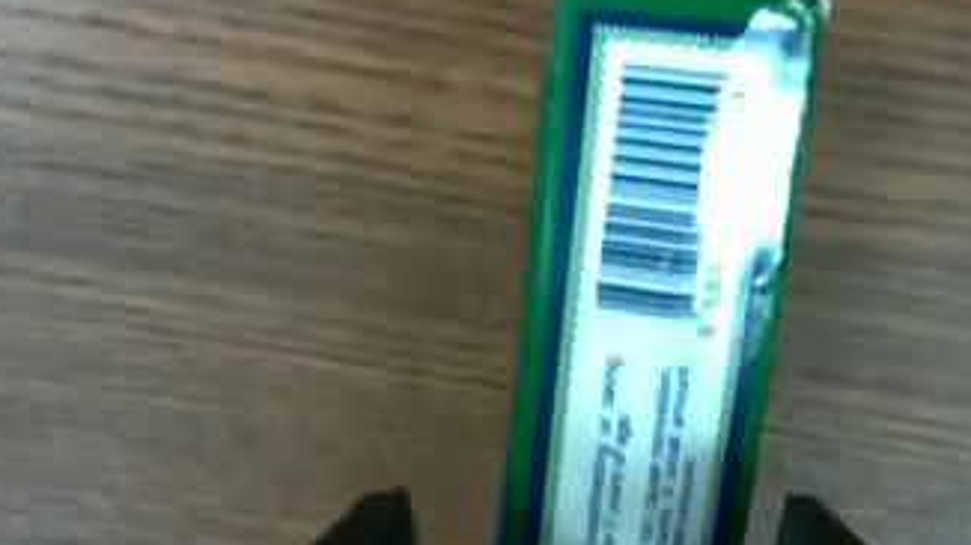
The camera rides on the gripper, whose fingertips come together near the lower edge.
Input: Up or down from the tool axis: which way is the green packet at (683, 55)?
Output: up
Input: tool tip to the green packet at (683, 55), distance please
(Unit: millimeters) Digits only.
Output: 48
